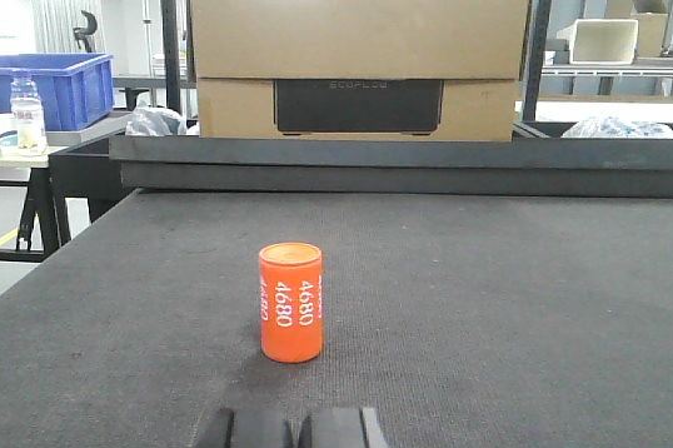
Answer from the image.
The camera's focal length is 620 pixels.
(1) How much is the width of the orange cylinder?
Solution: 1.8 inches
(2) what is distance of the orange cylinder to the camera
Solution: 17.3 inches
